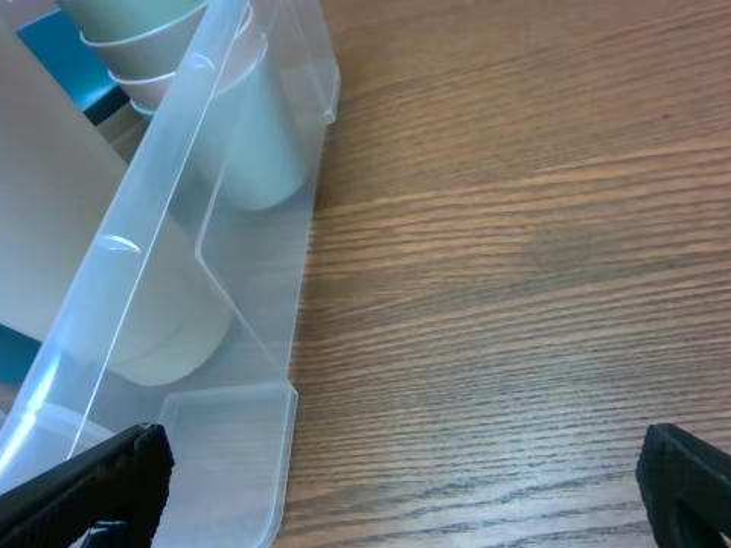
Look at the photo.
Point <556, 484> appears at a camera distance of 7 inches.
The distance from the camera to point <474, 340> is 9 inches.
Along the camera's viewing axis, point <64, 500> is 3 inches out.
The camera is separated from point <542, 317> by 9 inches.
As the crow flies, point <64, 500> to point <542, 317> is 8 inches.
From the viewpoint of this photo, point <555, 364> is 8 inches away.
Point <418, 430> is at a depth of 8 inches.
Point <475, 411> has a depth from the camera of 8 inches.
